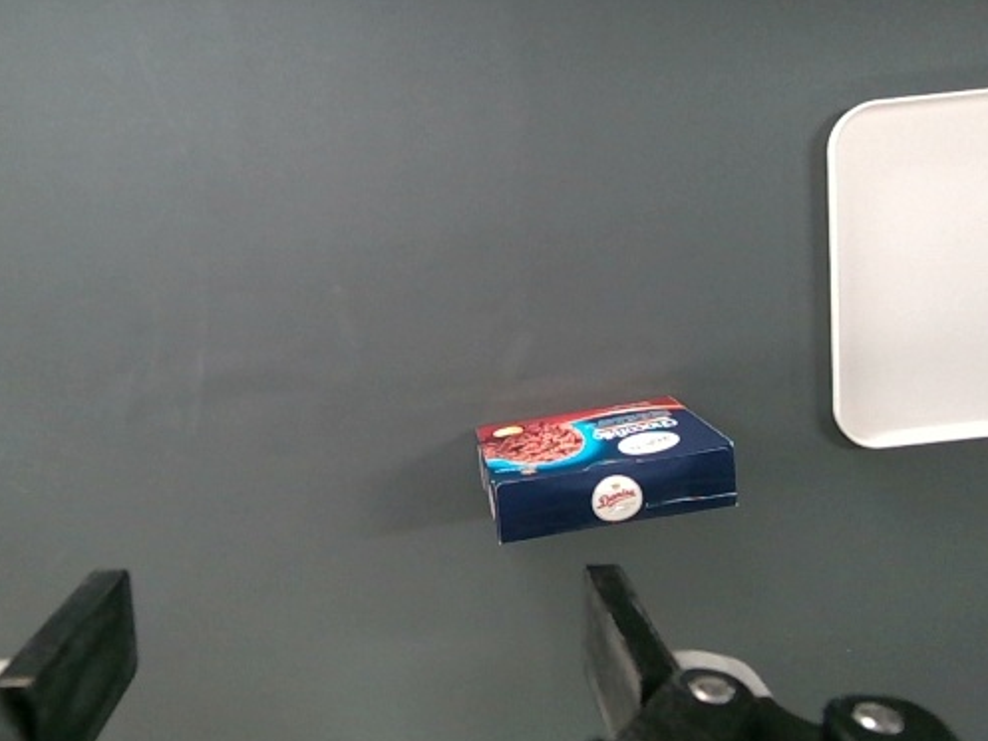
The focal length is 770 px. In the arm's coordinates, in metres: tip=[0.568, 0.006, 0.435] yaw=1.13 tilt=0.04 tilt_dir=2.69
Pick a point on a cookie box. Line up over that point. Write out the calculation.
Cookie box: at (609, 467)
Going straight down, the gripper lands at: (388, 314)
Offset right in the image ≈ 0.141 m
Offset up in the image ≈ -0.083 m
Image right, in the arm's axes = (cos(yaw), sin(yaw)) = (cos(1.13), sin(1.13)) = (0.427, 0.904)
Image up, in the arm's axes = (-sin(yaw), cos(yaw)) = (-0.904, 0.427)
Move = offset right × image right + offset up × image up = 0.141 × (0.427, 0.904) + (-0.083) × (-0.904, 0.427) = (0.135, 0.092) m
Target = tip + move = (0.568, 0.006) + (0.135, 0.092) = (0.703, 0.098) m
Length of the move = √(0.135² + 0.092²) = 0.163 m
Lined up to begin with (within 0.02 m)? 0.163 ≥ 0.02, so no
